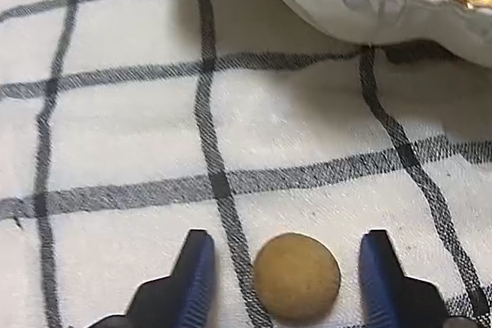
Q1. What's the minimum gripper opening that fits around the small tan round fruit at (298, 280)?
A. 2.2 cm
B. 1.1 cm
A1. A

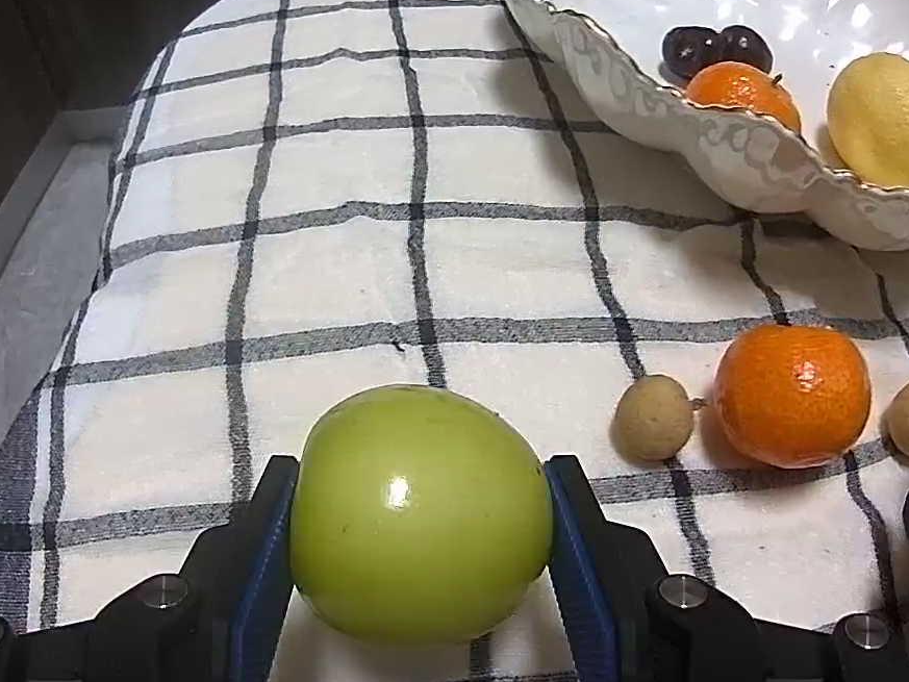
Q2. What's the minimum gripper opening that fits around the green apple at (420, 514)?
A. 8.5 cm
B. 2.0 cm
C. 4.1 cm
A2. C

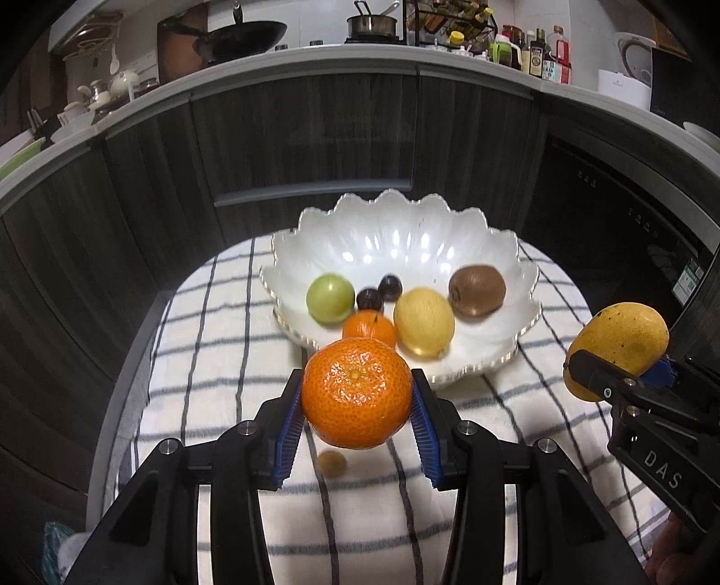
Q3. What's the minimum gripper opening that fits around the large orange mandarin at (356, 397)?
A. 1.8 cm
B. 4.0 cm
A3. B

